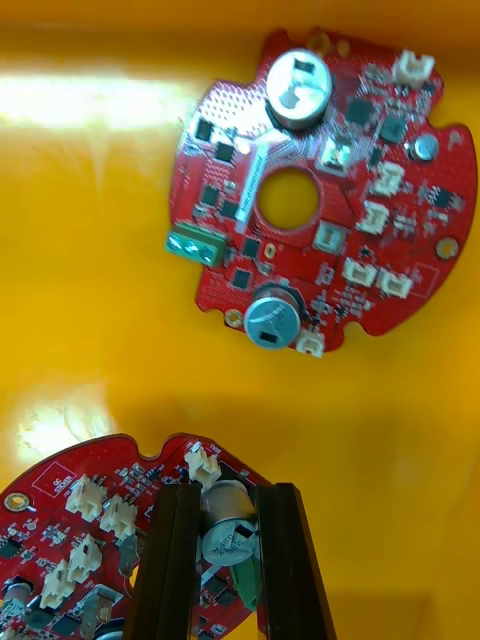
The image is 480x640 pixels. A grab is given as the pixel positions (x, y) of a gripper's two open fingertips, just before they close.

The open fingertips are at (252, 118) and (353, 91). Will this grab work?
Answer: Yes

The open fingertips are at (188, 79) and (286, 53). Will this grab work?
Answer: No

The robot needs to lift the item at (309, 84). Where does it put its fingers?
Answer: [[234, 102], [371, 94]]

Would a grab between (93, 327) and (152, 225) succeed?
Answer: No

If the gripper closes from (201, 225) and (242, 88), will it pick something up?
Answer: No

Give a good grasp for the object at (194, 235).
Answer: [[187, 287], [214, 192]]

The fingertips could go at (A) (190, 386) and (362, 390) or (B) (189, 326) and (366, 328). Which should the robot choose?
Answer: B

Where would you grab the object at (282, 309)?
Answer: [[217, 309], [334, 316]]

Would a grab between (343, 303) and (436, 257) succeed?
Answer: No

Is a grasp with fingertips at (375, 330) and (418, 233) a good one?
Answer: Yes

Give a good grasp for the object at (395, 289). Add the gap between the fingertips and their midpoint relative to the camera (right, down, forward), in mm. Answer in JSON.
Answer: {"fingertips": [[369, 325], [409, 234]], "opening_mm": 30, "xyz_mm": [48, -9, 120]}

